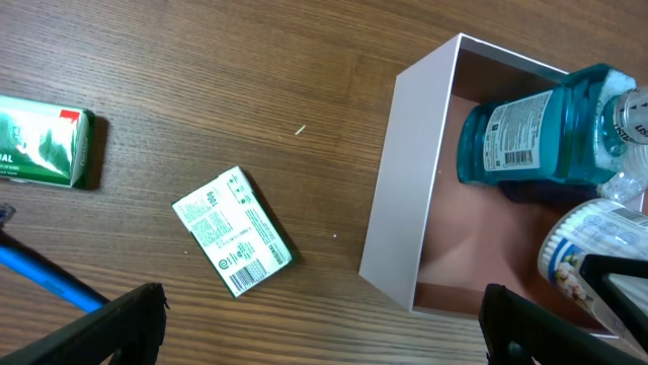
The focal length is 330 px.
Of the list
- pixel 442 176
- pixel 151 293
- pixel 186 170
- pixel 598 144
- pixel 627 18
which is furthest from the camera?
pixel 627 18

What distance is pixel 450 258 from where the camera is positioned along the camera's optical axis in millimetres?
321

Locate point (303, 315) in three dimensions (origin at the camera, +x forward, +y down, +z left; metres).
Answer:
(0.287, 0.116, 0.019)

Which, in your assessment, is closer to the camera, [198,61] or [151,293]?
[151,293]

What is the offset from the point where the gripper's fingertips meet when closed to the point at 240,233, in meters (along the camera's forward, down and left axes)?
(0.152, 0.004, 0.062)

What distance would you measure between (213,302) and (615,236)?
11.63 inches

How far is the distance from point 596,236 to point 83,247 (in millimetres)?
371

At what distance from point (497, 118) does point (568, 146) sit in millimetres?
72

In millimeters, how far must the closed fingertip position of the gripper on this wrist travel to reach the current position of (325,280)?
204

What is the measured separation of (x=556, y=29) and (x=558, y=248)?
259 mm

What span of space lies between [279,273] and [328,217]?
2.51 inches

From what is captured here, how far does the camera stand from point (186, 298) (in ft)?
0.866

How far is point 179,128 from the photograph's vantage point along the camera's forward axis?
0.866ft

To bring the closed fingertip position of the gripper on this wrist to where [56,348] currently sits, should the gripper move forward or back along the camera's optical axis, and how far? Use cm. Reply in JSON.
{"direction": "back", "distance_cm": 3.6}

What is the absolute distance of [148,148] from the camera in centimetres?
25.8

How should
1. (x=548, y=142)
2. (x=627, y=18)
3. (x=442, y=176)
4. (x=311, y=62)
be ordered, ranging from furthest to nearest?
(x=627, y=18)
(x=442, y=176)
(x=311, y=62)
(x=548, y=142)

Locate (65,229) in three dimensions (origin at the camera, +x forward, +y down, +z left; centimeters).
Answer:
(24.4, 3.5, 19.5)

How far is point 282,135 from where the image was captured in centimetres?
28.4

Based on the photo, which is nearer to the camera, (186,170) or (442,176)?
(186,170)

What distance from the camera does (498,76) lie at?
26.6 cm

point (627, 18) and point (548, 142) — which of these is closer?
point (548, 142)

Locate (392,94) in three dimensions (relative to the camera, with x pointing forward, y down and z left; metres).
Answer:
(0.309, -0.083, -0.064)

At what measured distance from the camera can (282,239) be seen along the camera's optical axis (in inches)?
10.08

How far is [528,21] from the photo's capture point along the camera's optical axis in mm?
349

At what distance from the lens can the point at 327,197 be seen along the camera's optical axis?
0.293 m

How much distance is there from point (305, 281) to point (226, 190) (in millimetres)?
107

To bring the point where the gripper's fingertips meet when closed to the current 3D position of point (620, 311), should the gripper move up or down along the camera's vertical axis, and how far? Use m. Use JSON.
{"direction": "down", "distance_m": 0.039}
